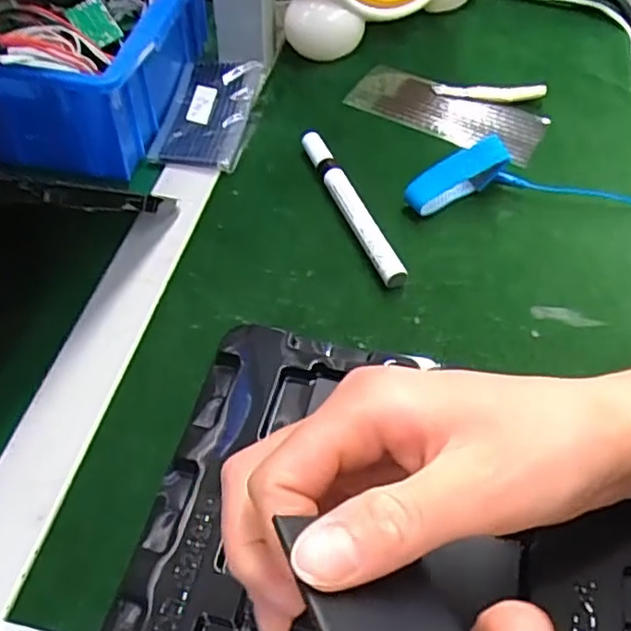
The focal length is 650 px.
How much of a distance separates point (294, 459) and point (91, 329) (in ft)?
0.727

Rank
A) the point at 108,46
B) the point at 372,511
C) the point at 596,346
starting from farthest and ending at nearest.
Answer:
the point at 108,46 > the point at 596,346 > the point at 372,511

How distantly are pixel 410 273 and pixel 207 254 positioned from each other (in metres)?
0.129

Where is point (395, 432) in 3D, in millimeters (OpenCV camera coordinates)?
(24, 35, 193)

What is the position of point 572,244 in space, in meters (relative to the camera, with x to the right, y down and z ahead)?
(0.169, -0.046, 0.424)

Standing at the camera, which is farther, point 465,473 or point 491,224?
point 491,224

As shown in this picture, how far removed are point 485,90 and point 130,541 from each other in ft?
1.365

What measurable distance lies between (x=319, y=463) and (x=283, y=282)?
219 millimetres

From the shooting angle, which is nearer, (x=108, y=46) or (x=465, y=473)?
(x=465, y=473)

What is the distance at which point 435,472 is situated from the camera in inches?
7.24

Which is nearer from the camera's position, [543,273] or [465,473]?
[465,473]

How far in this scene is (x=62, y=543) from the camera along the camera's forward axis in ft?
0.990

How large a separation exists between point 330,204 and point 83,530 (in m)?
0.249

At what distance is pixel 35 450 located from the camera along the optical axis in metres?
0.325

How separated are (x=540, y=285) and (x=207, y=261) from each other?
0.684ft

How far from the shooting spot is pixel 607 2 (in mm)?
574

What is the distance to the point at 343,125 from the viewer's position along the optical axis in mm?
501

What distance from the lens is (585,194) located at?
0.443 metres

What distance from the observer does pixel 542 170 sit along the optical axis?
1.527 ft

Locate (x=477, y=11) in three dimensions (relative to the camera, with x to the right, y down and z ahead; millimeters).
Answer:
(152, -285, 605)

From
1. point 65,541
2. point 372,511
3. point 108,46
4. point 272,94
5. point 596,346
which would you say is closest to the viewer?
point 372,511

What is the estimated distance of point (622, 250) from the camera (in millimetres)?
420

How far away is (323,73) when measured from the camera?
0.533 metres
